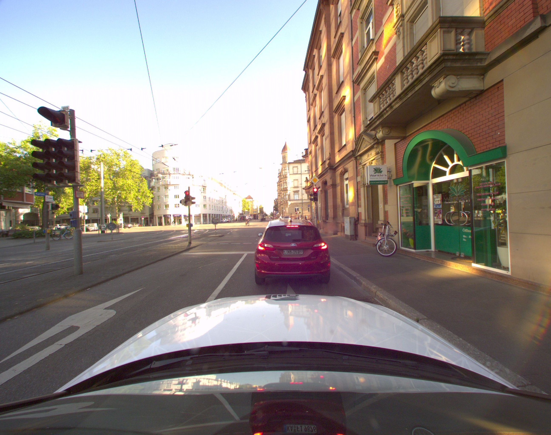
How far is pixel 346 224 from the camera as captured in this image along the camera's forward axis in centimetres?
1170

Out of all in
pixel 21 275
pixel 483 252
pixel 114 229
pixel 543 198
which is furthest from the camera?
pixel 114 229

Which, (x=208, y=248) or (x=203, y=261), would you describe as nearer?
(x=203, y=261)

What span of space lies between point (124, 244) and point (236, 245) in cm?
728

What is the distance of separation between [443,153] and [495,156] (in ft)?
7.47

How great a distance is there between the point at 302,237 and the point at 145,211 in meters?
79.1

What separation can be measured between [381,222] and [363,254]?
1.58 metres

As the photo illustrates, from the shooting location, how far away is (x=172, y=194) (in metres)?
62.5

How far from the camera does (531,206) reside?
3587 millimetres

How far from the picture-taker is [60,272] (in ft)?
19.0

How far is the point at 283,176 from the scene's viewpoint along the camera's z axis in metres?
63.6

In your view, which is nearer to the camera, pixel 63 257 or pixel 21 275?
pixel 21 275

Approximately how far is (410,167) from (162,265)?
8.51 m

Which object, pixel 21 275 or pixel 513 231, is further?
pixel 21 275

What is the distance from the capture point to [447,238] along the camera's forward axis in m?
6.07

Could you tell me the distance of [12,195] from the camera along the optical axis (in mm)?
20190

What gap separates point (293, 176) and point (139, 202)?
44143 millimetres

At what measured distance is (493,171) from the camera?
4.67 m

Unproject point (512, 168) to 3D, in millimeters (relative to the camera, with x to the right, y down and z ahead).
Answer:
(4338, -875, 3841)

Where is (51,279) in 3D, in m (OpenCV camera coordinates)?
(-5.55, 1.53, 5.03)

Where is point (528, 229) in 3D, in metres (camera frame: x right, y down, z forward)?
(4.38, 0.23, 3.62)

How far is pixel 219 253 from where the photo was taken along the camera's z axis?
28.6 ft

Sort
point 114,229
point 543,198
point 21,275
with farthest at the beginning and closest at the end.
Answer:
1. point 114,229
2. point 21,275
3. point 543,198
